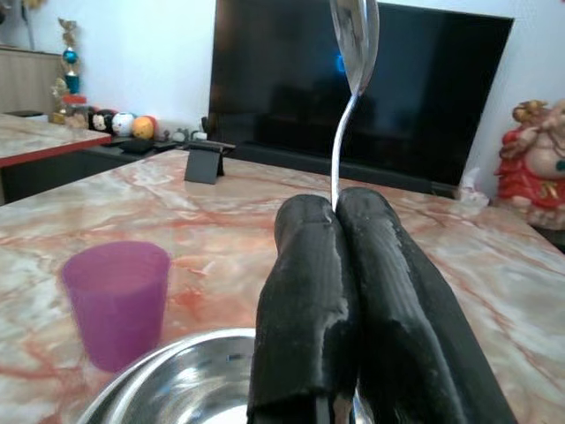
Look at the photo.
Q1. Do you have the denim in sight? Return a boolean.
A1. False

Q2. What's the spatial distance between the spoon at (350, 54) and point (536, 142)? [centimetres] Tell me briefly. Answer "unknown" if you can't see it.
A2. Roughly 141.8 cm.

